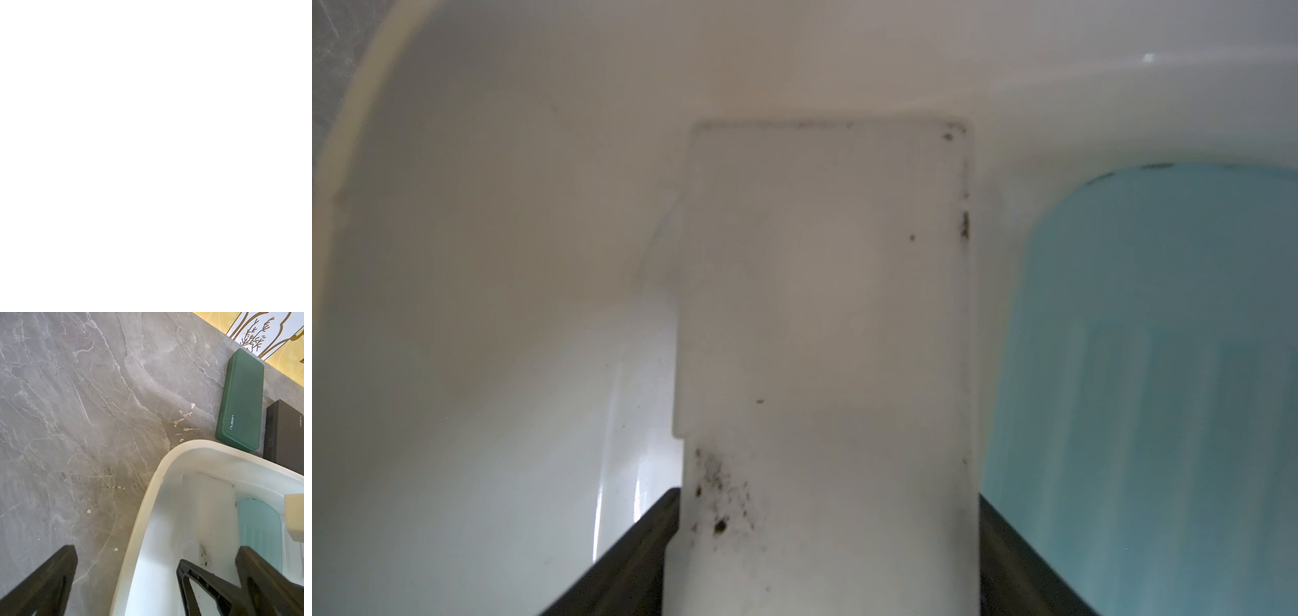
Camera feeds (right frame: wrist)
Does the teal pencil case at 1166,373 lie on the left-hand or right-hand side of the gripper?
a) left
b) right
b

